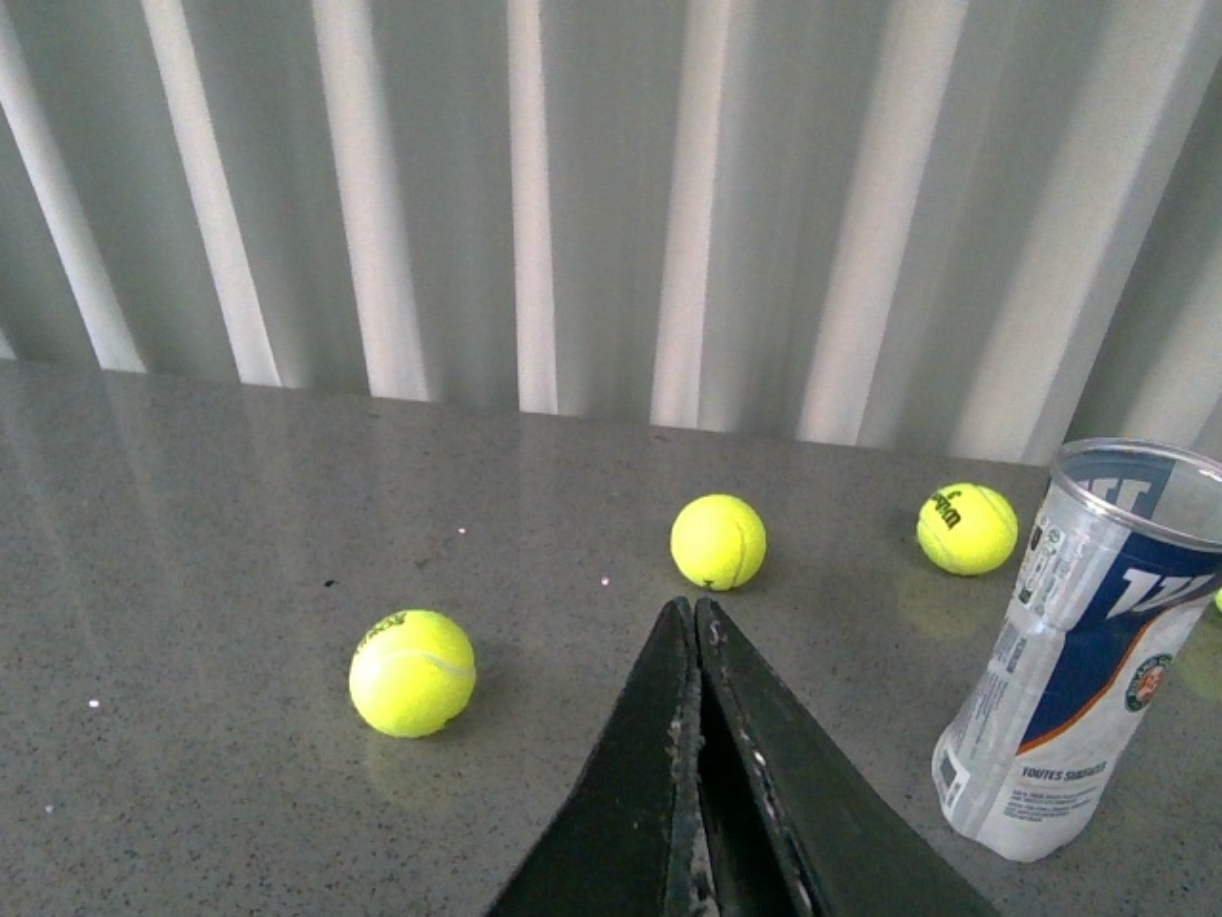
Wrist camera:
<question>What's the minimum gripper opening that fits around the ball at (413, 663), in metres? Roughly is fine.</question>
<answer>around 0.06 metres</answer>
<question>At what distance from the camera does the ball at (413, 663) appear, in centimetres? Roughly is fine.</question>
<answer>around 39 centimetres</answer>
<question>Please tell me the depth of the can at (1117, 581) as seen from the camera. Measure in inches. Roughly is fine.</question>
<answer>around 11 inches</answer>
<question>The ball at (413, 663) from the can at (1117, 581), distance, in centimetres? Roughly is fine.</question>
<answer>around 31 centimetres</answer>
